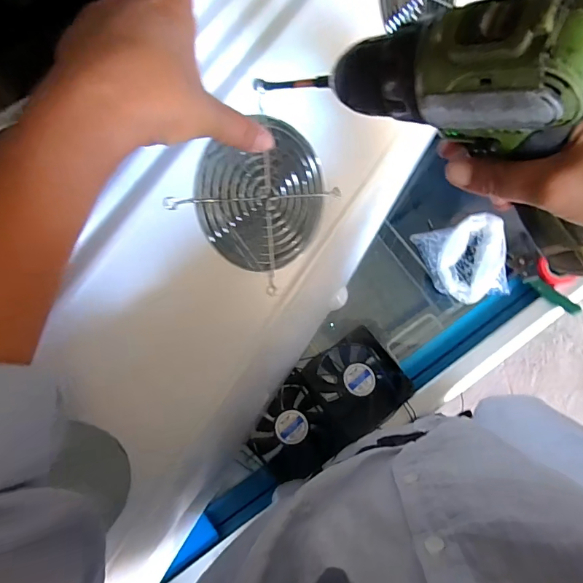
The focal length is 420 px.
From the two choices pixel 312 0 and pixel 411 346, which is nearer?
pixel 312 0

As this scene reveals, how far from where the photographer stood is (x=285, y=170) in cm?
33.9

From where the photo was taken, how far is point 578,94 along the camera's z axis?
6.62 inches

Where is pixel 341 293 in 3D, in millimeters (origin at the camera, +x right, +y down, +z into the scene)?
(71, 6, 583)

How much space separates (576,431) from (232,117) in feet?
1.22

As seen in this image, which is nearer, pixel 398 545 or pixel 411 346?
pixel 398 545

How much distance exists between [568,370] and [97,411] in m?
1.52

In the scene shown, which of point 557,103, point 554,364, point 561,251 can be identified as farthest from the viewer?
point 554,364

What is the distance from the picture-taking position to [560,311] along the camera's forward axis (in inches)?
23.48

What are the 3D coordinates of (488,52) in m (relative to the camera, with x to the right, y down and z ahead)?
(0.083, -0.098, 0.180)

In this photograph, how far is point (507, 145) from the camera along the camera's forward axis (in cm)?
22.1

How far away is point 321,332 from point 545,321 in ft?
1.70

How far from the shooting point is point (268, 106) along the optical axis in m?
0.33

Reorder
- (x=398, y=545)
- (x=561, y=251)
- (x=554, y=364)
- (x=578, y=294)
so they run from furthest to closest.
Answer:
(x=554, y=364), (x=578, y=294), (x=561, y=251), (x=398, y=545)

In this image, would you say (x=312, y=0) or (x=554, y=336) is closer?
(x=312, y=0)

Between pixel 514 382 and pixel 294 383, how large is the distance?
1106mm

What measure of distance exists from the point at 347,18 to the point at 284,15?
54mm

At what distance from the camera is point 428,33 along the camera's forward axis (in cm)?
19.9

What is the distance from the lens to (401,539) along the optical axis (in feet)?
0.78

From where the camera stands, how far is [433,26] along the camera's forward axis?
19.7 cm

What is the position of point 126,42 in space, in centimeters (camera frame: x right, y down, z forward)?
(-7.6, -11.5, 21.7)

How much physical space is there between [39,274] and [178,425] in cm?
16.1

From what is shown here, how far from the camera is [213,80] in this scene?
306 mm
